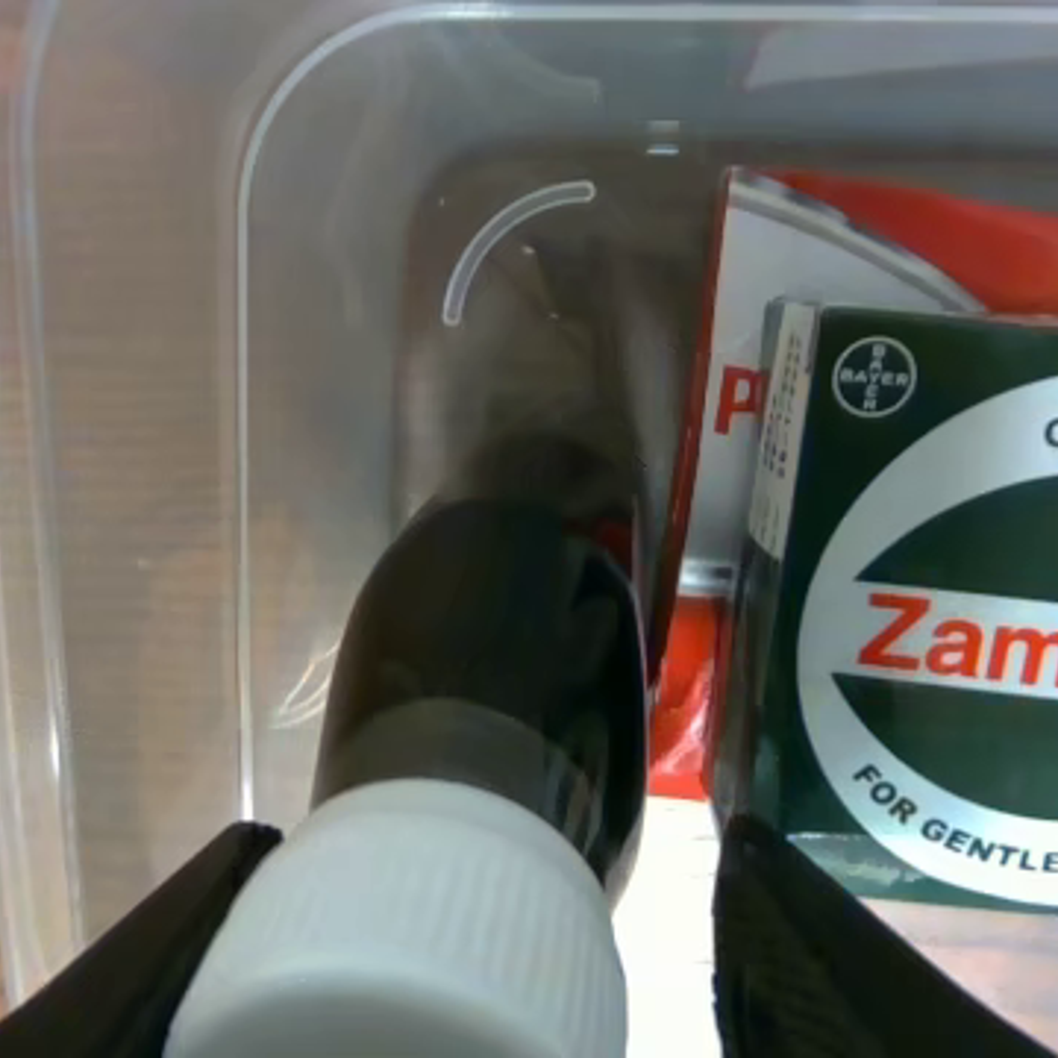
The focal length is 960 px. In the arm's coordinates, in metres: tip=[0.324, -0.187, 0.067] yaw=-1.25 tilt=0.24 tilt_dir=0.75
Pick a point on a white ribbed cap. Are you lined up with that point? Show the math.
White ribbed cap: at (412, 941)
Spot straight below the gripper: (513, 621)
Offset right in the picture ≈ 0.001 m
Offset up in the picture ≈ 0.015 m, after correcting for the viewing angle (in raw pixels, the point is below the landing spot)
Picture right, in the arm's axes = (cos(yaw), sin(yaw)) = (cos(-1.25), sin(-1.25)) = (0.315, -0.949)
Picture up, in the arm's axes = (-sin(yaw), cos(yaw)) = (0.949, 0.315)
Move = offset right · picture right + offset up · picture up = 0.001 · (0.315, -0.949) + 0.015 · (0.949, 0.315) = (0.015, 0.004) m
Goal = tip + move = (0.324, -0.187) + (0.015, 0.004) = (0.339, -0.183) m
Length of the move = √(0.015² + 0.004²) = 0.016 m
Lined up (within 0.02 m)? 0.016 < 0.02, so yes
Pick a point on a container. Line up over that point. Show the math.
Container: at (268, 186)
Spot straight below the gripper: (513, 621)
Offset right in the picture ≈ -0.040 m
Offset up in the picture ≈ 0.072 m
Picture right, in the arm's axes = (cos(yaw), sin(yaw)) = (cos(-1.25), sin(-1.25)) = (0.315, -0.949)
Picture up, in the arm's axes = (-sin(yaw), cos(yaw)) = (0.949, 0.315)
Move = offset right · picture right + offset up · picture up = -0.040 · (0.315, -0.949) + 0.072 · (0.949, 0.315) = (0.056, 0.061) m
Goal = tip + move = (0.324, -0.187) + (0.056, 0.061) = (0.380, -0.126) m
Length of the move = √(0.056² + 0.061²) = 0.083 m
Lined up before moving (within 0.02 m)? 0.083 ≥ 0.02, so no
